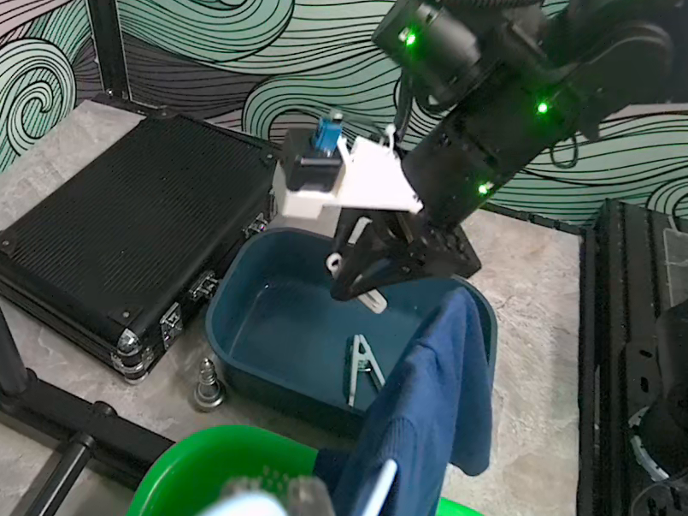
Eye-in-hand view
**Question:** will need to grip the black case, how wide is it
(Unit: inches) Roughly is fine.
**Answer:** about 11 inches

